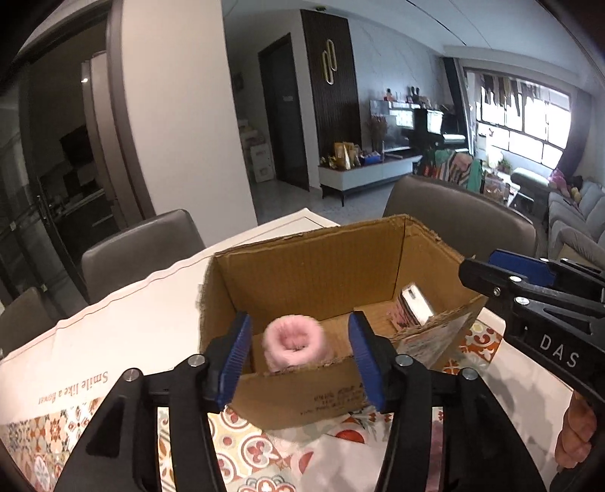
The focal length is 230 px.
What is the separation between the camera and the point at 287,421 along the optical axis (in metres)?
0.182

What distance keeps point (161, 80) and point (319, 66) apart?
1.756 m

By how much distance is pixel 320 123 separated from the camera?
2.172 m

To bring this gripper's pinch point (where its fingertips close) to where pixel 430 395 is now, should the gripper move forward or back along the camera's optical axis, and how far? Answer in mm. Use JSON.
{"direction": "back", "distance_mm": 73}

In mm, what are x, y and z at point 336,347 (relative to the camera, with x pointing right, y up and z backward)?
(47, -115, -282)

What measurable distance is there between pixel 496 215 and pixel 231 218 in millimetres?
1334

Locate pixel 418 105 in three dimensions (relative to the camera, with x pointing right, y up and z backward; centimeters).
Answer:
(180.2, 230.0, -262.9)

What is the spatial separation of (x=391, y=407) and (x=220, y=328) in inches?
6.37

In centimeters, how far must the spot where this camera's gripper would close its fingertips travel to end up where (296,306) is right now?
16.2

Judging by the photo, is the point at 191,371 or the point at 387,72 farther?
the point at 387,72

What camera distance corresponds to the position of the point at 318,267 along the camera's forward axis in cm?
26.3

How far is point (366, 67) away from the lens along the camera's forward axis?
2054 millimetres

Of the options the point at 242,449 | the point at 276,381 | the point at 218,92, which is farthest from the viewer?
the point at 218,92

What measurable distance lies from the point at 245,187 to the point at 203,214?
30.2 centimetres

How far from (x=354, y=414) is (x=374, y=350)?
18.8 centimetres

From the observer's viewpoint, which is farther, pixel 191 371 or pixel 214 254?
pixel 214 254

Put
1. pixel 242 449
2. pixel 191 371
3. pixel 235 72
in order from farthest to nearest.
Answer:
pixel 235 72 → pixel 242 449 → pixel 191 371

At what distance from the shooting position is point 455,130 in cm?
318.0

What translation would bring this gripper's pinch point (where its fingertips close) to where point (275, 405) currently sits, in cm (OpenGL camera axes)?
(-1.8, -7.6, -1.8)

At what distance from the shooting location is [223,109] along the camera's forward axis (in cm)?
103.9

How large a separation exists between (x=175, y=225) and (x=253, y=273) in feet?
1.245

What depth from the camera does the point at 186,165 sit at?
108.4 cm

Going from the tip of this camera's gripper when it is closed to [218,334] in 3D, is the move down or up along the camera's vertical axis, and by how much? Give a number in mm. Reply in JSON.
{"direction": "down", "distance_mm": 30}

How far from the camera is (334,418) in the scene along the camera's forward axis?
0.690 ft

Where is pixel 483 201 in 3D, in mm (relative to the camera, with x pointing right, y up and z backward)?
(355, 108, -336)

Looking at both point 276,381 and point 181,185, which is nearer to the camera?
point 276,381

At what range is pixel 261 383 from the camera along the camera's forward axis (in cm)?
12.2
